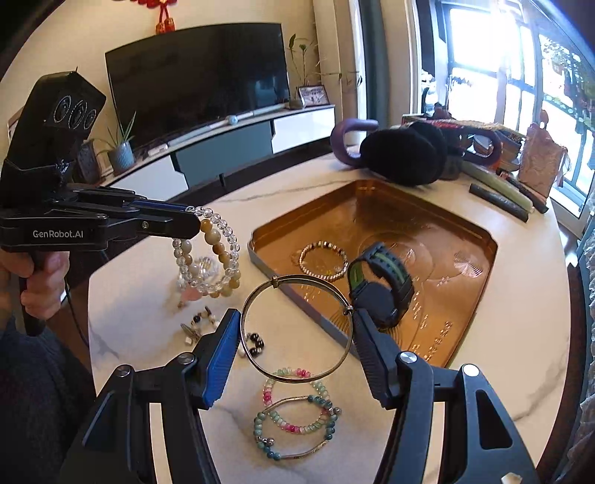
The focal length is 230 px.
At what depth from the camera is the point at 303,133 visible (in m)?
1.380

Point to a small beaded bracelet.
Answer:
[324, 277]

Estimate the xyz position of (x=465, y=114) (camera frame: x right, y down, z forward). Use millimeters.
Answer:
(2364, -1941, 2083)

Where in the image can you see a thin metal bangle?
(260, 367)

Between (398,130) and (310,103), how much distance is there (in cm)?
135.7

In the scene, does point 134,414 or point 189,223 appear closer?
point 134,414

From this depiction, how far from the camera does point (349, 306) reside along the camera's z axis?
0.124m

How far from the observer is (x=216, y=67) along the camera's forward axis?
91.4 centimetres

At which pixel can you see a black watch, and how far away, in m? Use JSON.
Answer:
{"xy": [383, 294], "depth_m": 0.193}

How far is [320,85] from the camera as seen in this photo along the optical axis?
4.448ft

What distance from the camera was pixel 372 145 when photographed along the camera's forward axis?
0.339m

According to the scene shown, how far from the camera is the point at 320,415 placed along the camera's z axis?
5.36 inches

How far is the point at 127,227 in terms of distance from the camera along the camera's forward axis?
106 mm

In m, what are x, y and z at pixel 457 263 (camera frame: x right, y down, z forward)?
(0.195, 0.013, 0.226)

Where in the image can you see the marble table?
(521,328)

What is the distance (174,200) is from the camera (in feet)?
3.550

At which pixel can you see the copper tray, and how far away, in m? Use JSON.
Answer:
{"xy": [409, 216], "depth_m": 0.302}

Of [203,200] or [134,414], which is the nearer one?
[134,414]

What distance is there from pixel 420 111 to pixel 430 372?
2.328m

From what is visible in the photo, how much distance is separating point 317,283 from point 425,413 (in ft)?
0.327

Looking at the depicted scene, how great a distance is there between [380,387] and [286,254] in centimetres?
20.9

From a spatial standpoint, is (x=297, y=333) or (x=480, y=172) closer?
(x=297, y=333)
